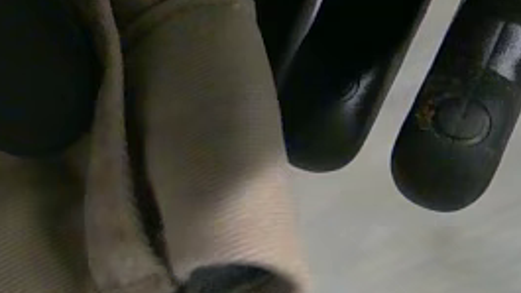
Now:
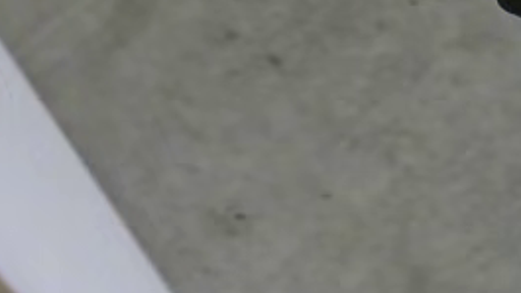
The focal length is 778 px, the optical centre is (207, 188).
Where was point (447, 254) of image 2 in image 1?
[473, 213]
